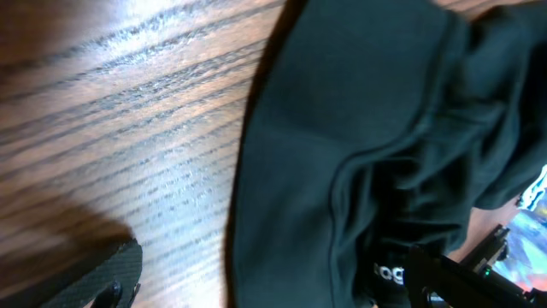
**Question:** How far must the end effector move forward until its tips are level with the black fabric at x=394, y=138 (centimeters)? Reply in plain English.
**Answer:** Depth-wise, along the approach, the black fabric at x=394, y=138 lies in front of the fingers by 4.6 cm.

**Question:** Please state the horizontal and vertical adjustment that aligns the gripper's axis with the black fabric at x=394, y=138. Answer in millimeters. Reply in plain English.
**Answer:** To center the black fabric at x=394, y=138 on the tool axis, the gripper moves 55 mm right and 24 mm up.

